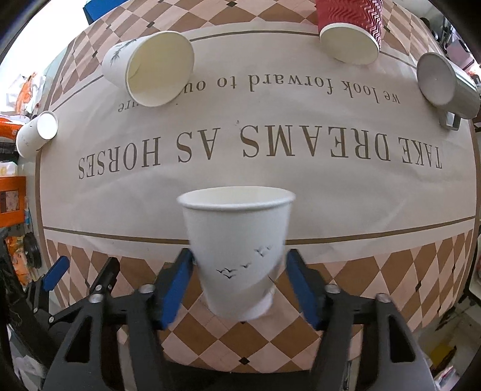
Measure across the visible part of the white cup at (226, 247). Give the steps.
True size ~ 5.7 cm
Edges: (189, 239), (280, 259)
Apparent size = sqrt((280 - 189)**2 + (259 - 239)**2) = 93 px
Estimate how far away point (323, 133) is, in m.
0.150
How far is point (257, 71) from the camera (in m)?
0.150
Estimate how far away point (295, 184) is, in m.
0.157
